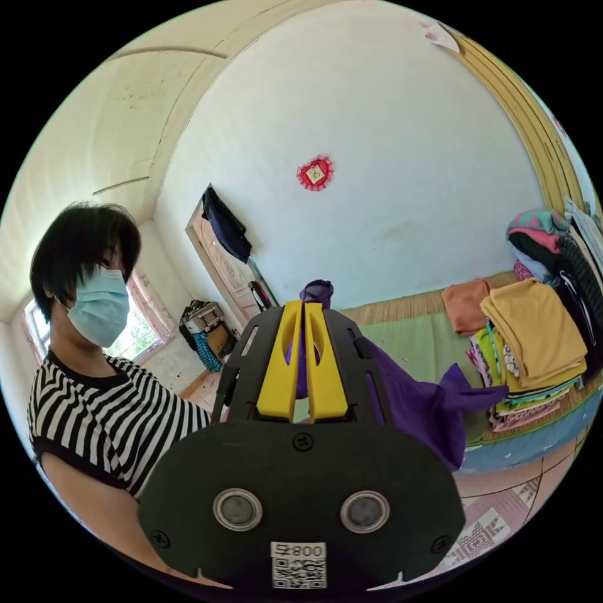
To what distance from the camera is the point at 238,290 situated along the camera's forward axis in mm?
2548

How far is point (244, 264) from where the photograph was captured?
208.5 cm

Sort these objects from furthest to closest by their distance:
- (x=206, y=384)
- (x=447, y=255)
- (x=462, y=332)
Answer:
(x=206, y=384) → (x=447, y=255) → (x=462, y=332)

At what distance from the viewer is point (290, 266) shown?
1.771 m

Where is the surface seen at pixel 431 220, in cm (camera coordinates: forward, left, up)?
(96.8, -89.9, 60.2)

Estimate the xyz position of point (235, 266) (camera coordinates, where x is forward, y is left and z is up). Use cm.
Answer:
(223.5, 92.9, 54.3)

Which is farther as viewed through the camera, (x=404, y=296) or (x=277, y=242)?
(x=277, y=242)

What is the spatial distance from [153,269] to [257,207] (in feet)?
9.848

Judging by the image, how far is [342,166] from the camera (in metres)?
1.058

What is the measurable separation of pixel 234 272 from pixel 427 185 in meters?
2.363

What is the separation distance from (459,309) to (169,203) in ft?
12.994

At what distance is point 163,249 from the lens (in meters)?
3.040

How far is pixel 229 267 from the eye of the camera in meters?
2.360

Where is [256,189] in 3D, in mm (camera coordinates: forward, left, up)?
(1457, 462, 1130)

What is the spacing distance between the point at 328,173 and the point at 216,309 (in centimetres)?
272.8

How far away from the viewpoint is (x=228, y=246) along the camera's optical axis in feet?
5.866

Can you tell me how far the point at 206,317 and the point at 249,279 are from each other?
125.4cm

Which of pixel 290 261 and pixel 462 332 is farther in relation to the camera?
pixel 290 261

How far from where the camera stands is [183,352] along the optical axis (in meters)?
3.191

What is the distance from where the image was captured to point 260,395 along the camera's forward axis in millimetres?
63

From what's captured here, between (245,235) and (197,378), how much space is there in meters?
3.221

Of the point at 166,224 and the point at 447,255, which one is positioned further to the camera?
the point at 166,224

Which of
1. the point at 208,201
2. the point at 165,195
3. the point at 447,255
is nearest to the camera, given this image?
the point at 447,255
